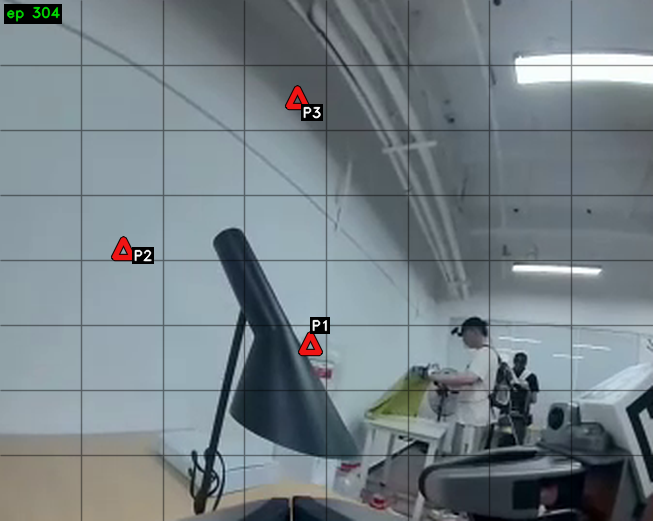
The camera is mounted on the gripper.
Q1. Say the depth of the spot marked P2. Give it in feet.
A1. Somewhere near 3 feet.

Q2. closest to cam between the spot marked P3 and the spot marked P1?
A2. The spot marked P1, by the look of it.

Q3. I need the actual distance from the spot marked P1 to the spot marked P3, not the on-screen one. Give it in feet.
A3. Somewhere around 5 feet.

